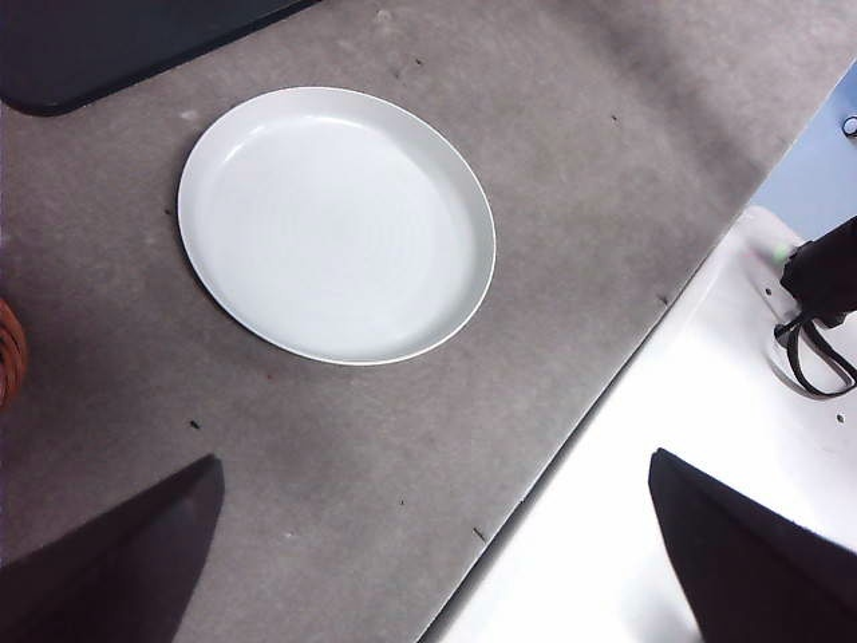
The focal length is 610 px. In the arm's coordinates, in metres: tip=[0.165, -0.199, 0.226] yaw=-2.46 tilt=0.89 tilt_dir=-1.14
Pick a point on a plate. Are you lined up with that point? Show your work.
Plate: at (336, 221)
Where the gripper would land if lowered straight down: (324, 576)
Gap right in the image ≈ -0.011 m
Gap up in the image ≈ 0.198 m
Image right, in the arm's axes = (cos(yaw), sin(yaw)) = (cos(-2.46), sin(-2.46)) = (-0.777, -0.630)
Image up, in the arm's axes = (-sin(yaw), cos(yaw)) = (0.630, -0.777)
Move = gap right × image right + gap up × image up = -0.011 × (-0.777, -0.630) + 0.198 × (0.630, -0.777) = (0.133, -0.147) m
Target = tip + move = (0.165, -0.199) + (0.133, -0.147) = (0.298, -0.346) m
Length of the move = √(0.133² + (-0.147)²) = 0.198 m
Lined up (within 0.02 m)? 0.198 ≥ 0.02, so no
